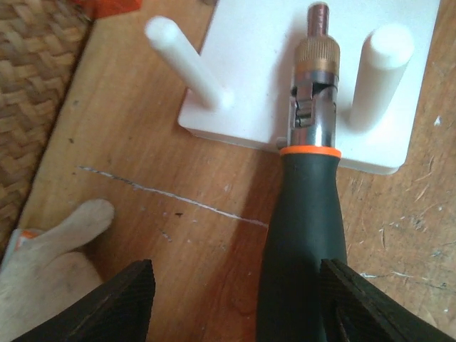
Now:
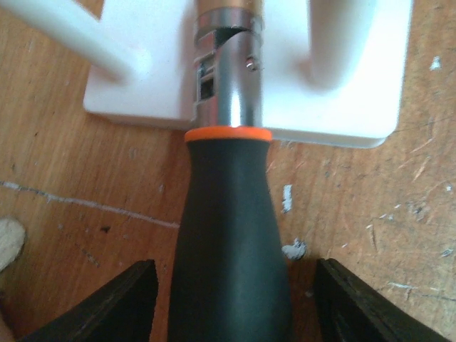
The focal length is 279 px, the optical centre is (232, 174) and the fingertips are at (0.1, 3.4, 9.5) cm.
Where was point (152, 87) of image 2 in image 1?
[232, 115]
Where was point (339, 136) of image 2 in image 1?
[365, 163]
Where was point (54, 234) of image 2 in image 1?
[137, 214]
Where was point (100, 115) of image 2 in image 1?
[190, 129]
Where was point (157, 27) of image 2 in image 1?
[240, 74]
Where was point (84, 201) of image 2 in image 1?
[164, 192]
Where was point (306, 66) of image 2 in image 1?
[347, 114]
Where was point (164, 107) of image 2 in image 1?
[242, 130]
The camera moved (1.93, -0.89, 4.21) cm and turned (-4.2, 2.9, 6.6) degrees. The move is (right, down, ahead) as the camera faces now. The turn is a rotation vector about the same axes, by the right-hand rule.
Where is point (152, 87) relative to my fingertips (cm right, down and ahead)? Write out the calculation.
In image 1: (232, 115)
Lens distortion: small
With the camera's turn undone = (232, 115) rotated by (4.2, -2.9, -6.6) degrees = (210, 94)
Parallax in x = 210 - 152 = 58 px
Pixels from centre = 210 - 232 = -22 px
Depth = (focal length * move right - pixels from centre * move ahead) / parallax = (279 * 1.93 - (-22) * 4.21) / 58 = (538.47 - (-92.62)) / 58 = 631.09 / 58 = 10.9 cm
Right of the camera = (x - centre x) * depth / focal length = (152 - 232) * 10.9 / 279 = -3.1 cm
Down from the camera = (y - centre y) * depth / focal length = (87 - 174) * 10.9 / 279 = -3.4 cm
From the fingertips = (right, down, depth) - fingertips = (-3.1, -3.4, 10.9) - (0.1, 3.4, 9.5) = (-3.2, -6.8, 1.4) cm
Between the fingers? no
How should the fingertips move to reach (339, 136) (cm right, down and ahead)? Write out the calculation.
In image 1: (365, 163)
Lens distortion: small
With the camera's turn undone = (365, 163) rotated by (4.2, -2.9, -6.6) degrees = (346, 129)
Parallax in x = 346 - 339 = 7 px, too small to triangulate
Estimated depth ≈ 8.8 cm
Right of the camera = (x - centre x) * depth / focal length = (339 - 232) * 8.8 / 279 = 3.4 cm
Down from the camera = (y - centre y) * depth / focal length = (136 - 174) * 8.8 / 279 = -1.2 cm
From the fingertips = (right, down, depth) - fingertips = (3.4, -1.2, 8.8) - (0.1, 3.4, 9.5) = (3.3, -4.6, -0.7) cm
Between the fingers? no
